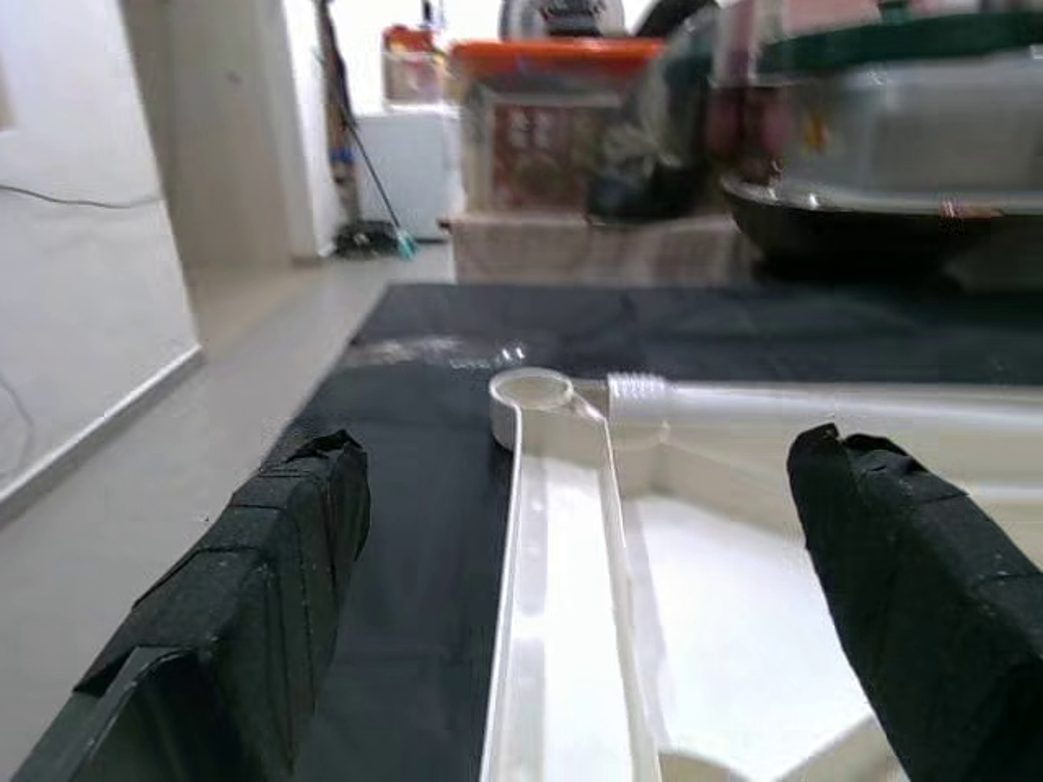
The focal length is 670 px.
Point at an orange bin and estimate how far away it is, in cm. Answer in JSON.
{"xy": [538, 98], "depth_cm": 104.2}
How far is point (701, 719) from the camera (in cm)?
23.8
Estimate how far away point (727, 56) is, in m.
1.034
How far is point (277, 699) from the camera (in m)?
0.072
